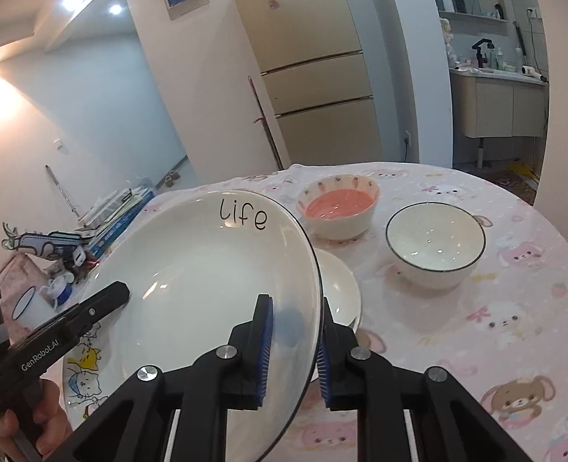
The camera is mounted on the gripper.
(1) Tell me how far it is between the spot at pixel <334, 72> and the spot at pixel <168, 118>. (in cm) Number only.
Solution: 318.7
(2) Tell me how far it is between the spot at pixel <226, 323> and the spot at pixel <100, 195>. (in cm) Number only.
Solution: 295.8
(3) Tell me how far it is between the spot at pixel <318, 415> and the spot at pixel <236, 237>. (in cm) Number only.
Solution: 17.8
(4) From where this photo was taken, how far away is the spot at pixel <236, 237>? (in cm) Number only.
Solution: 17.0
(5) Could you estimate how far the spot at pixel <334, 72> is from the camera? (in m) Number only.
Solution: 1.088
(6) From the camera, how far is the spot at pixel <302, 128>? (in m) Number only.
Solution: 1.300
